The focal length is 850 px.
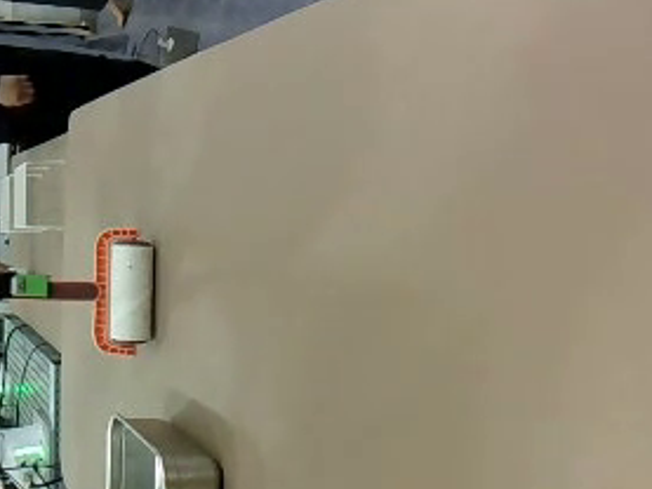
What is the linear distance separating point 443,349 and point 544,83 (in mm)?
152

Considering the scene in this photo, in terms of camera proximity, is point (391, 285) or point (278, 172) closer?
point (391, 285)

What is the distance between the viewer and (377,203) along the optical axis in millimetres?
519

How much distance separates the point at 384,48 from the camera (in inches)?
20.19

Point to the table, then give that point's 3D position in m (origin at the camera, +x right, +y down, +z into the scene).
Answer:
(462, 252), at (0.072, 0.003, 0.445)

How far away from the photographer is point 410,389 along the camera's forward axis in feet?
1.58

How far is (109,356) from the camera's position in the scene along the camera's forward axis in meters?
1.04

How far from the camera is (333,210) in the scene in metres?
0.56

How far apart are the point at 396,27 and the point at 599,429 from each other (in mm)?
265

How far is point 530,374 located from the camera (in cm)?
39.6

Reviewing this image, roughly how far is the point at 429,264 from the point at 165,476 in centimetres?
32.5

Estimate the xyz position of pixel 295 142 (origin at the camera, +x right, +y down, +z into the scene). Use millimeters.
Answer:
(-21, -74, 613)

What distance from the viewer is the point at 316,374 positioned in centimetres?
57.5

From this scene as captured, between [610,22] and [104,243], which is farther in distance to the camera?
[104,243]

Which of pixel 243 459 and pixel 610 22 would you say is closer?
pixel 610 22

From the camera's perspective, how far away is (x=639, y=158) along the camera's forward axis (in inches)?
13.53

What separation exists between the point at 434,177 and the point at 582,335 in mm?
137

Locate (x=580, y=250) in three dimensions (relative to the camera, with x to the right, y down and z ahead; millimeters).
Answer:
(114, 0, 372)

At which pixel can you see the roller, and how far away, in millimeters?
(128, 292), 862 millimeters
